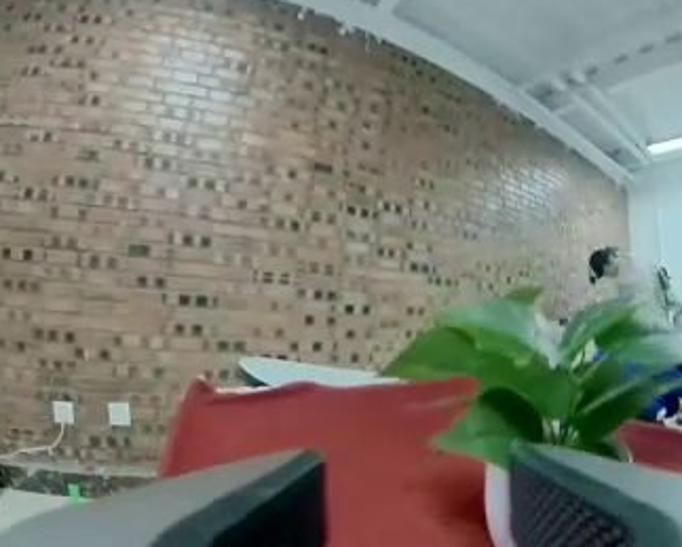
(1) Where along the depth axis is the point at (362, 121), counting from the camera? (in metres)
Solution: That's 2.01 m.
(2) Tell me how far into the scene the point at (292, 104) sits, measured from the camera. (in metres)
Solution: 1.85 m.
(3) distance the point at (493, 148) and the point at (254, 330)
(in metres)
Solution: My estimate is 2.33 m.
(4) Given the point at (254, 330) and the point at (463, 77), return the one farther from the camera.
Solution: The point at (463, 77) sits farther back.
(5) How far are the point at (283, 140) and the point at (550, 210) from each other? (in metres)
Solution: Looks like 2.54 m.
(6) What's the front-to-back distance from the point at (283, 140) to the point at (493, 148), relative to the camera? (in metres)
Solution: My estimate is 0.62 m.
